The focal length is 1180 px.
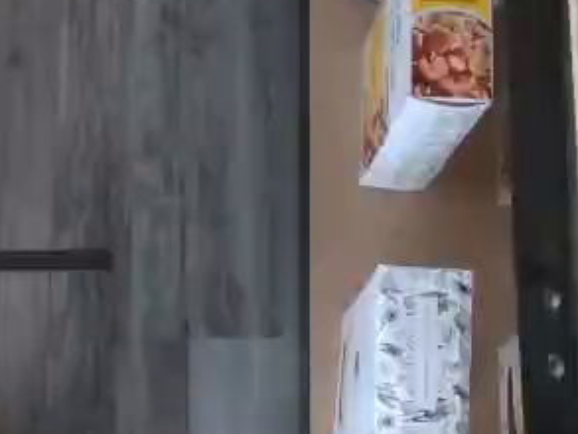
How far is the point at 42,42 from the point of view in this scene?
43.82 inches

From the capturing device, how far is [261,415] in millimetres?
1032

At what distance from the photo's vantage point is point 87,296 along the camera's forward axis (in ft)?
3.447

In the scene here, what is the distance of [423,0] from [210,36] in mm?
279

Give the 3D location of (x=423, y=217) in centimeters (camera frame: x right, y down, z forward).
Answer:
(11.6, 0.1, 104.3)

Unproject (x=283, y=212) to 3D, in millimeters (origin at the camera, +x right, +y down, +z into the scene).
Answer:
(-5, -5, 1086)

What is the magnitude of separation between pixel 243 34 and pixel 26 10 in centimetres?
20.7

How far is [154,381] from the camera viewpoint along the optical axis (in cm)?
103.5

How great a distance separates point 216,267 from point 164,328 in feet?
0.237

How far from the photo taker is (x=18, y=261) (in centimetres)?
105.6

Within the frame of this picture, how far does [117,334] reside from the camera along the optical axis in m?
1.044

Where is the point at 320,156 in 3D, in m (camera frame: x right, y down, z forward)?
(0.028, -0.053, 1.049)

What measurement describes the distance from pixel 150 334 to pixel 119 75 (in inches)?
9.75

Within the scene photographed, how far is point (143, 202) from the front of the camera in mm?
1077

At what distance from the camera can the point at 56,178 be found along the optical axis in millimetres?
1077

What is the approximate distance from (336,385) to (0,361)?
29.7 centimetres

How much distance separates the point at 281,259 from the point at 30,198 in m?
0.235

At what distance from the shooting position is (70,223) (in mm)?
1066
